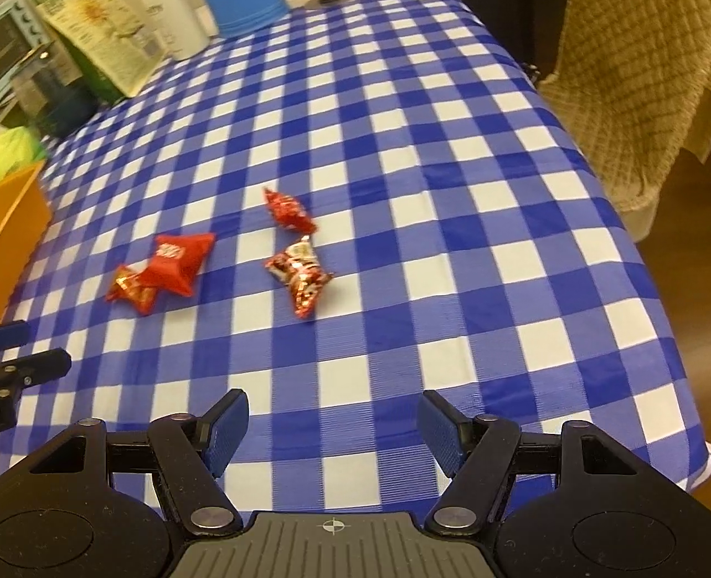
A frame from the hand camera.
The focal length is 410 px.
Q1. The spot at 340,281 — depth?
Options: 6.8in | 15.1in | 10.1in | 4.5in
A1. 10.1in

Q2. does the camera sit more than 17in from the spot at 377,368
Options: Yes | No
A2. No

Q3. 6.3in: is the spot at 500,282 farther than that from the camera?
Options: No | Yes
A3. Yes

Q4. Is the spot at 366,229 at a shallower depth than the spot at 276,160?
Options: Yes | No
A4. Yes

Q5. Estimate, in the real 3D scene, the distance from the spot at 377,368 to the spot at 340,281.
Options: 2.5in | 1.2in
A5. 2.5in

Q6. Range to the spot at 125,381?
Options: 6.8in | 9.9in | 4.7in | 3.2in
A6. 9.9in

Q7. How far away does the spot at 344,337 sit from the point where this was shot?
Options: 5.1in | 9.3in | 2.8in
A7. 9.3in

